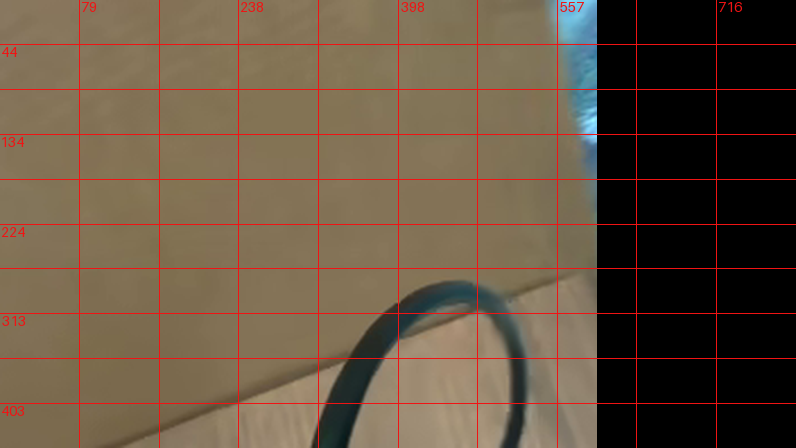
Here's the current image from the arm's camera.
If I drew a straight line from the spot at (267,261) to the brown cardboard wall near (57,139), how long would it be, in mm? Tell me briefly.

Approximately 125 millimetres.

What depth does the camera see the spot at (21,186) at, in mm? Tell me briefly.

279 millimetres, roughly.

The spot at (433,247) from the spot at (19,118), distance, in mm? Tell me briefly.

Around 210 millimetres, point to point.

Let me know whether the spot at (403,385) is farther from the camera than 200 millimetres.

yes

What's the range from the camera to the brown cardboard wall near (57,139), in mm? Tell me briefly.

About 263 millimetres.

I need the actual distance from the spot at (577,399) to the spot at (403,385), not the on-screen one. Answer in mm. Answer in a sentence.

I'd say 102 millimetres.

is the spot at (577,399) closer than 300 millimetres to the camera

no

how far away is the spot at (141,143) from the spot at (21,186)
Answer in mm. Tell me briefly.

~49 millimetres

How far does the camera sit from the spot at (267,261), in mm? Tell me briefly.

Roughly 354 millimetres.

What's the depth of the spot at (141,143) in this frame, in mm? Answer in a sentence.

That's 273 millimetres.

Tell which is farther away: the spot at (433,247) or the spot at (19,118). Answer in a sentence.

The more distant is the spot at (433,247).

